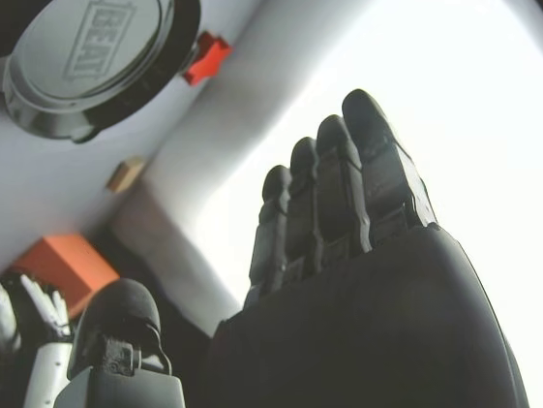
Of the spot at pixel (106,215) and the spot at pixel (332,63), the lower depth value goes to the spot at pixel (332,63).
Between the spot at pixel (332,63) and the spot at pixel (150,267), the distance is 46.7 cm.
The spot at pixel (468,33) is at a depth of 35.2 cm.
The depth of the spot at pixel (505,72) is 35.7 cm.
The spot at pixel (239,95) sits 43.4 cm from the camera.
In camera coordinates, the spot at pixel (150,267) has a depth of 60.3 cm.
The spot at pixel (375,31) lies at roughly 37.3 cm from the camera.
